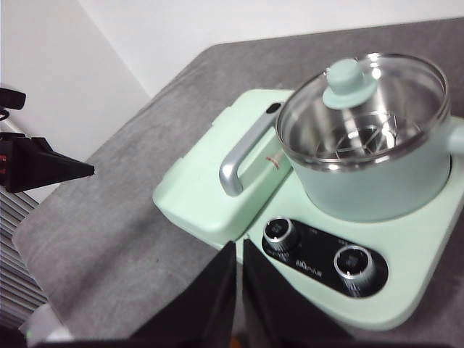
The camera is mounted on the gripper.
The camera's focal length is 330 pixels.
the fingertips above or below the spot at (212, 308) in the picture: above
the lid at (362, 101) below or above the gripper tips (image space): above
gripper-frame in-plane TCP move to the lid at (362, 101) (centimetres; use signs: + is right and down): +10.8, -2.6
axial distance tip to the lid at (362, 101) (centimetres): 18.6
